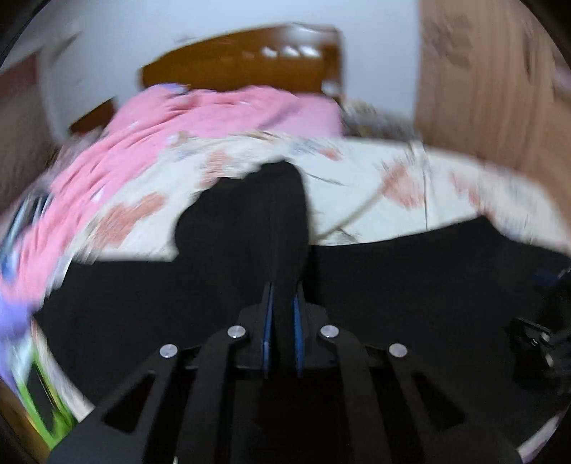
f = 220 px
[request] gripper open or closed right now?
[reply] closed, fingertips together
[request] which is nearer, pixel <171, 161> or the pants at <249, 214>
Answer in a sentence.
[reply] Comparing pixel <171, 161> and the pants at <249, 214>, the smaller distance from the camera belongs to the pants at <249, 214>.
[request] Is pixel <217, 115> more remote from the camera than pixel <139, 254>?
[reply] yes
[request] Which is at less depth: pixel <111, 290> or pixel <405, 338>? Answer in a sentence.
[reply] Between pixel <111, 290> and pixel <405, 338>, the one closer to the camera is pixel <405, 338>.
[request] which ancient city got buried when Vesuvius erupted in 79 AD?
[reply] Pompeii
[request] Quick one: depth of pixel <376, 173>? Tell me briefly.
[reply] Pixel <376, 173> appears at a camera distance of 323 millimeters.
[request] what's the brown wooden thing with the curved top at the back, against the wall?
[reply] a bed headboard
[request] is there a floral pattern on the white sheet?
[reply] yes, reddish flowers
